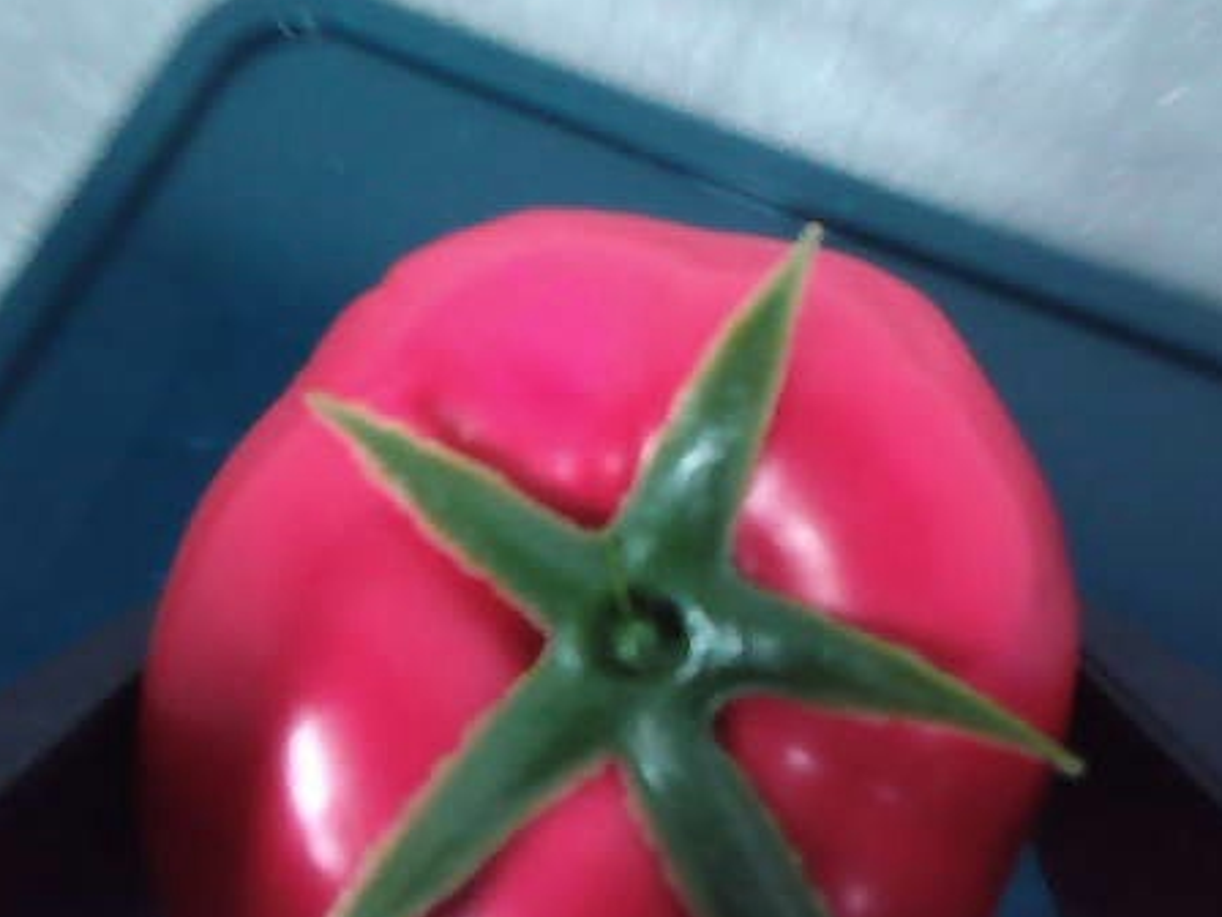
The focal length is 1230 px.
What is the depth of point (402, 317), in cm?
10.0
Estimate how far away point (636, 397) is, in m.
0.092
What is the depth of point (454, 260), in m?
0.103
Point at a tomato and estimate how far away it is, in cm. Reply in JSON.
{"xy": [470, 713], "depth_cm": 8.4}
